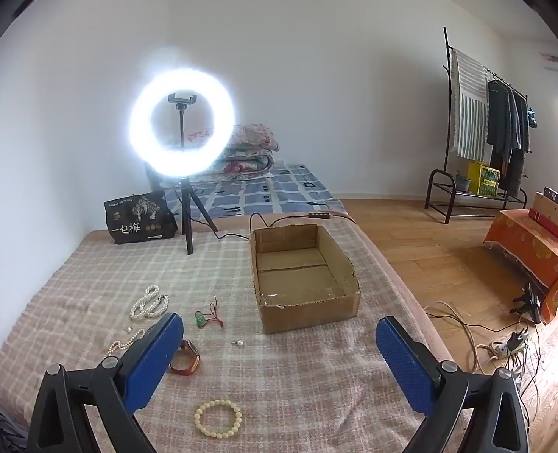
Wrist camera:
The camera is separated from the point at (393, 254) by 1153 millimeters.
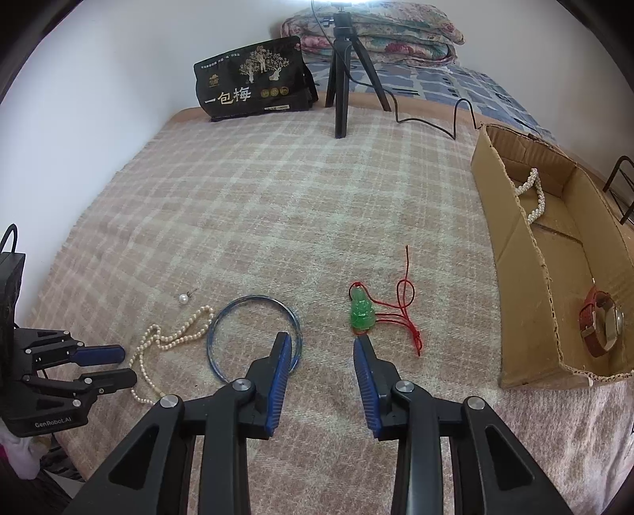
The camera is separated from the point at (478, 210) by 199 millimeters.
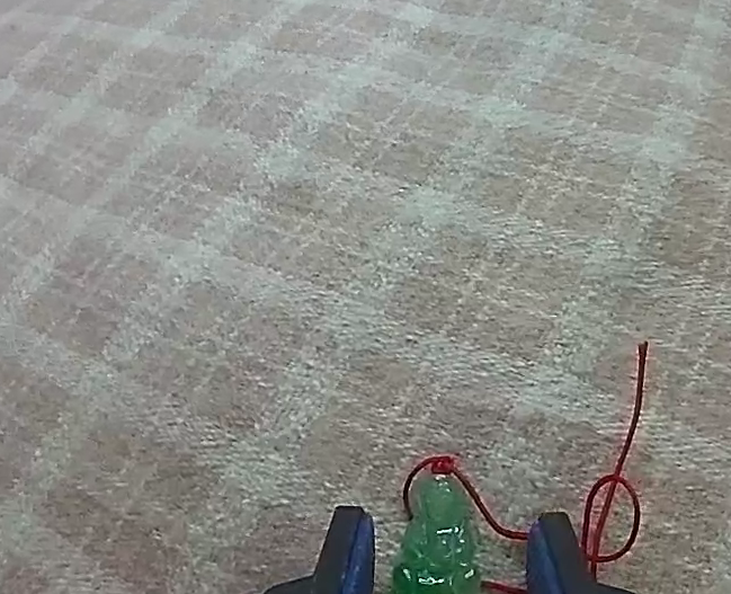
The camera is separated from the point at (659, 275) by 153 millimeters.
